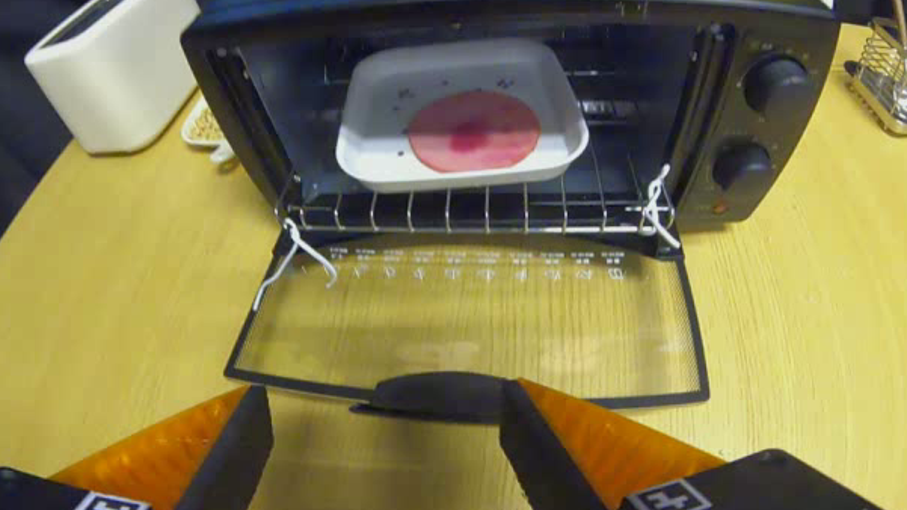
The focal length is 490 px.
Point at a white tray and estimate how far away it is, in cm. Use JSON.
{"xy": [403, 77], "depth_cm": 34.5}
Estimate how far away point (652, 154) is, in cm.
27.3
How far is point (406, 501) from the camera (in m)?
0.21
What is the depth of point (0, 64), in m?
0.57
